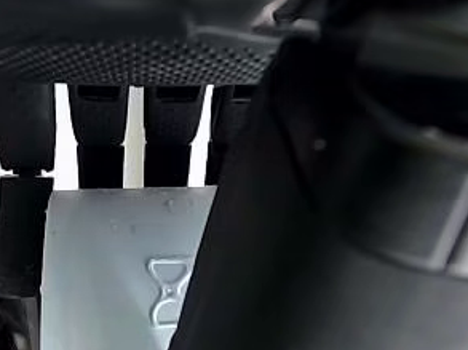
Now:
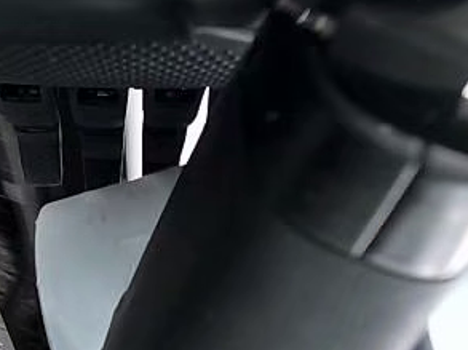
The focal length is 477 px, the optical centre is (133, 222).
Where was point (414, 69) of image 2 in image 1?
on the gripper
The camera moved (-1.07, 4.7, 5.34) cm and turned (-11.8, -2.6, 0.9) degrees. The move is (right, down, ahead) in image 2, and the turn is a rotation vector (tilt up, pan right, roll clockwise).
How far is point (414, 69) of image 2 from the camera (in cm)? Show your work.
Same point in image 1: it moves with the camera, so can't triangulate
Estimated depth ≈ 4.5 cm
